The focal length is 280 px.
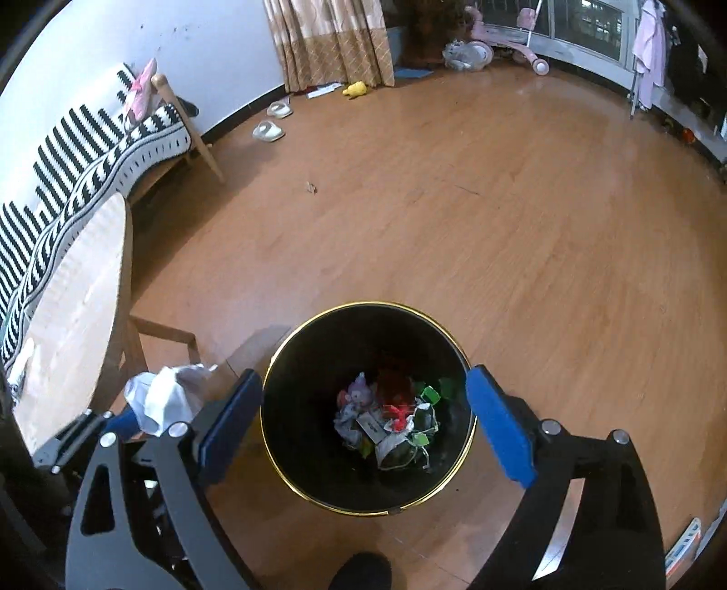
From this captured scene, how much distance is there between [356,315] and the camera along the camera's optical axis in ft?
1.140

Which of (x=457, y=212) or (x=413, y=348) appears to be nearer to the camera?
(x=413, y=348)

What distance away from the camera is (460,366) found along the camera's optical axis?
288 mm

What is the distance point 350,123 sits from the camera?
3.662ft

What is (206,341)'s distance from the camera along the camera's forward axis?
0.672m

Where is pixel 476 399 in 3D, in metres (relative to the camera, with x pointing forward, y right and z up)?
(0.105, 0.047, -0.043)

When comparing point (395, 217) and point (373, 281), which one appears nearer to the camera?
point (373, 281)

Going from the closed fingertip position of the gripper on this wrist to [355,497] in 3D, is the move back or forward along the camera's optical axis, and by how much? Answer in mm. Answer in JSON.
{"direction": "forward", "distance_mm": 138}

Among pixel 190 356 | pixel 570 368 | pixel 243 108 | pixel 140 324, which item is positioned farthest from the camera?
pixel 243 108

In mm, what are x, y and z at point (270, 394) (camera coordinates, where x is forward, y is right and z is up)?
(311, -115, -119)

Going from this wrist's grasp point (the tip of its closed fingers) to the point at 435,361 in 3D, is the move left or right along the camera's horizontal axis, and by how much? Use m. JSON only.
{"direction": "right", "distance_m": 0.094}

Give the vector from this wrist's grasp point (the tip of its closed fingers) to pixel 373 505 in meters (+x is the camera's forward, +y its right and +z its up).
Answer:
(0.110, 0.008, -0.189)

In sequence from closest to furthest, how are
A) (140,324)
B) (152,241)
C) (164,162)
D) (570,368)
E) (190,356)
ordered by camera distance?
1. (570,368)
2. (140,324)
3. (190,356)
4. (164,162)
5. (152,241)

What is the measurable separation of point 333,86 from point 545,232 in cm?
168.2

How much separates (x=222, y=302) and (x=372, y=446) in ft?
1.866

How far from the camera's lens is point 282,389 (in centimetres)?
33.8

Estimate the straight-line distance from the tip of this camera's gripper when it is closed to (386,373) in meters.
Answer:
0.374

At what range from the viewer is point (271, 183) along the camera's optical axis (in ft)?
3.204

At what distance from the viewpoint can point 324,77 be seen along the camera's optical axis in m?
1.471

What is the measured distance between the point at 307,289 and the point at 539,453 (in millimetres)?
655

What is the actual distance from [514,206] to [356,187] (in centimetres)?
49.1

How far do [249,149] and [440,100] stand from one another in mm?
1017

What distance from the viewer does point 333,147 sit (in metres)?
1.018

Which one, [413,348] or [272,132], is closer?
[413,348]

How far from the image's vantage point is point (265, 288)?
0.714 meters

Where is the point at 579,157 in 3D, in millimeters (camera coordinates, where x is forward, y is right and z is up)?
(755, 853, 557)

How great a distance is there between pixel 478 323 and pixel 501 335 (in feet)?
0.185
